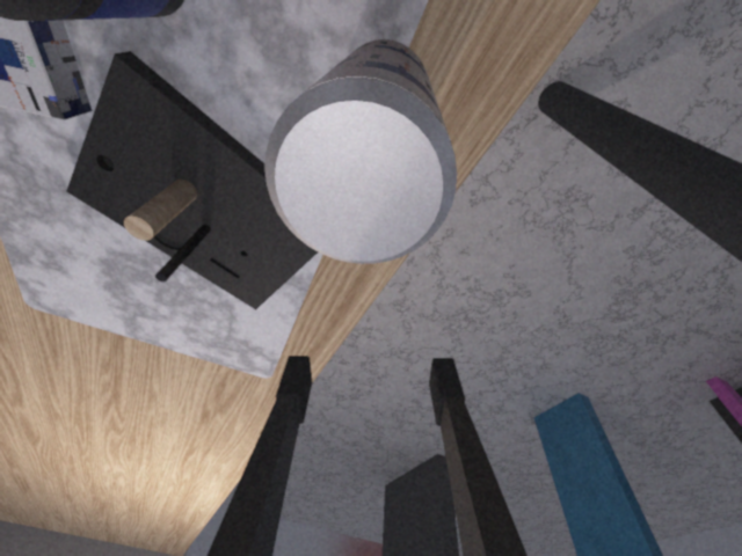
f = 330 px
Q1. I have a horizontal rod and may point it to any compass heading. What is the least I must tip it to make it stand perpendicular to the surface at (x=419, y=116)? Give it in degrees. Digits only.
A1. 45

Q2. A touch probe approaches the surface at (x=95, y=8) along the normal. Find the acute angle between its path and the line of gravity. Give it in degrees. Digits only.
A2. 90

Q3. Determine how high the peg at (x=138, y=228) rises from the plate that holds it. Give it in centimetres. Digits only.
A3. 5

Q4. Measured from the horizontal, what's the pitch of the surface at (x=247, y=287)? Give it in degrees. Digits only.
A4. 0

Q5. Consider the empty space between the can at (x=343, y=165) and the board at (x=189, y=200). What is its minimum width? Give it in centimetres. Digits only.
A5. 6

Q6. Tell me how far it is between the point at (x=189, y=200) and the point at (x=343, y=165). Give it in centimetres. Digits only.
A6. 18

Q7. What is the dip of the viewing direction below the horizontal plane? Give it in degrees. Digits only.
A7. 51

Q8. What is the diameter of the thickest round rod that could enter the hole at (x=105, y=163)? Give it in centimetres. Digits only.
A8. 1

